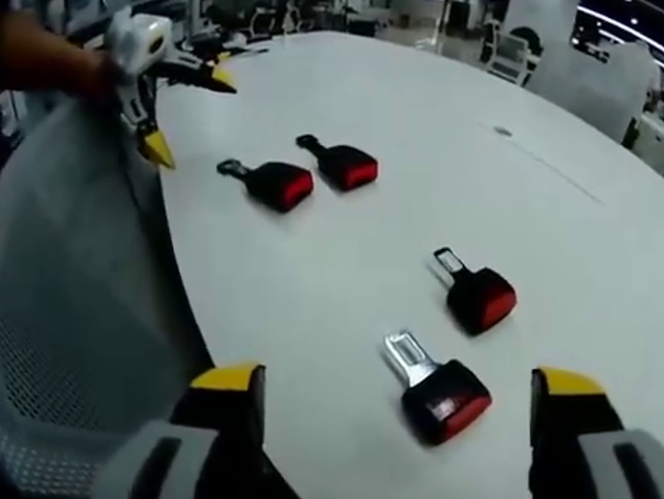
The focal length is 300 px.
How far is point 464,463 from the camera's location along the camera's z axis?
0.151 m

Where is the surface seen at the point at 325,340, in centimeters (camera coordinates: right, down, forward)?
(-0.7, 7.1, 22.5)

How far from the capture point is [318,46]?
1.082m

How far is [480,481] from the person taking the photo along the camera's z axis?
0.457 ft

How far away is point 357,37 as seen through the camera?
53.16 inches

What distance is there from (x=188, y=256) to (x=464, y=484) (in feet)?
1.036

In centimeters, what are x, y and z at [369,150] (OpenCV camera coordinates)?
(5.3, -14.8, 42.0)

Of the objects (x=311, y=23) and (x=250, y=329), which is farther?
(x=311, y=23)

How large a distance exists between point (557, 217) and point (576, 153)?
0.340 metres

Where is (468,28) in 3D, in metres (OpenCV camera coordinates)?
(2.124, -3.756, 3.543)

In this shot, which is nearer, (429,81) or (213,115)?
(213,115)

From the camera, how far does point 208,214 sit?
327 millimetres

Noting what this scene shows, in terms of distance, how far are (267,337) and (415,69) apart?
3.134 feet

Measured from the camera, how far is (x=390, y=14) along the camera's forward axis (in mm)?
4107

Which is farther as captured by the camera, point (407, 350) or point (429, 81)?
point (429, 81)

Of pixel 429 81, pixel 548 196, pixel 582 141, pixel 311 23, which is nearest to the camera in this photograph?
pixel 548 196

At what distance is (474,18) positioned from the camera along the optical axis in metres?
3.378

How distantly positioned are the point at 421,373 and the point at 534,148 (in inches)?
20.66

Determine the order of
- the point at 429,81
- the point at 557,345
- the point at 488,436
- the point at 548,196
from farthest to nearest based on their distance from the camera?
the point at 429,81 > the point at 548,196 > the point at 557,345 > the point at 488,436

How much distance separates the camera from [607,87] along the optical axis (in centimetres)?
58.5

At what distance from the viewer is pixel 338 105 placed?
55.2cm

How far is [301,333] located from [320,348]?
0.021 meters

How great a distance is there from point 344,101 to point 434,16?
5.191 m
